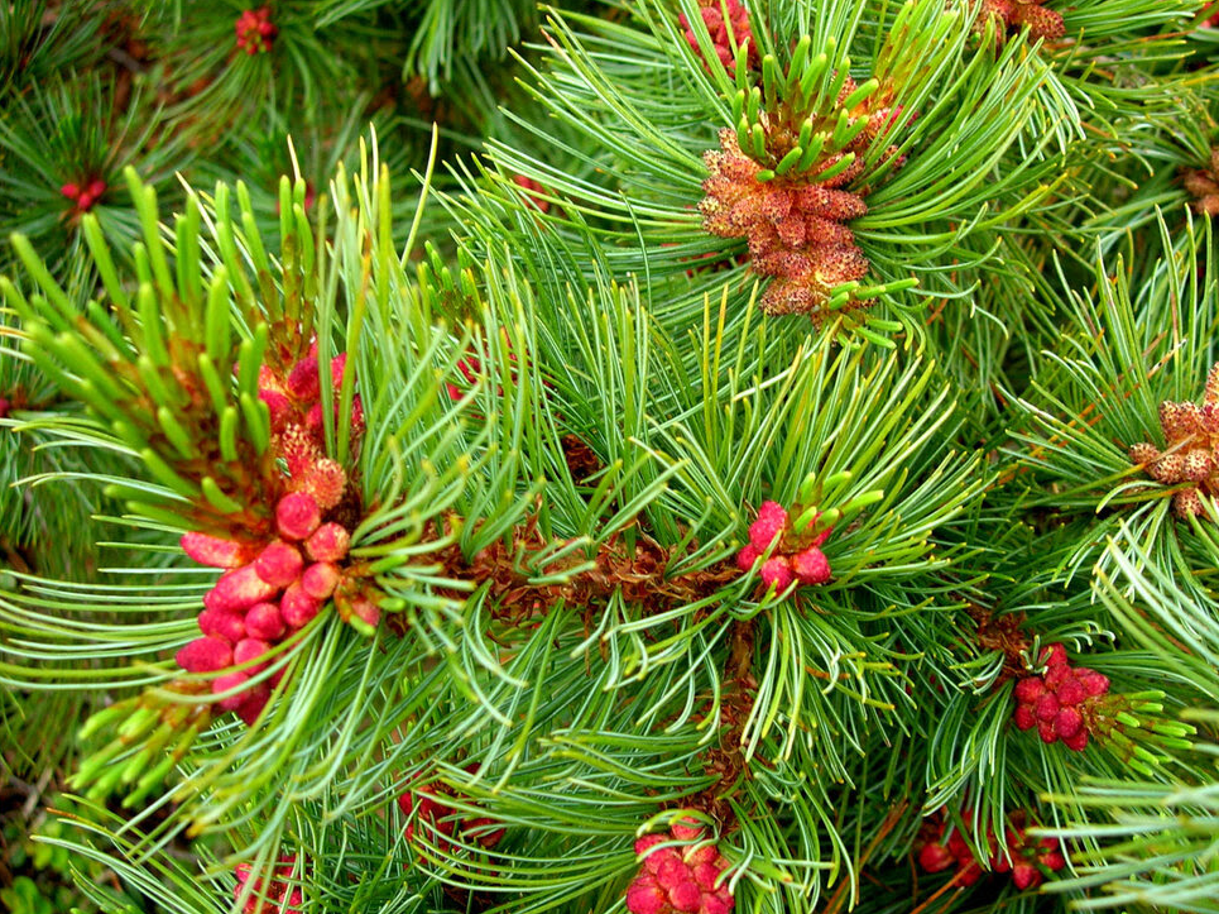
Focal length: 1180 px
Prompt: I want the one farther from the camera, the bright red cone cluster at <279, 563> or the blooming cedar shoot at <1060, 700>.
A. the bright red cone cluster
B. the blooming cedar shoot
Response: B

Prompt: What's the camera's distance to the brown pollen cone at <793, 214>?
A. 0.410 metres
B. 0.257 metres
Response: B

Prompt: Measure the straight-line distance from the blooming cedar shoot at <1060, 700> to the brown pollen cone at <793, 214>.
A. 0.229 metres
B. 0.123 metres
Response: B

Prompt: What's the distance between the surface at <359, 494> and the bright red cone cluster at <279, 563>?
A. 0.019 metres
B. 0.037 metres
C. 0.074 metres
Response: A

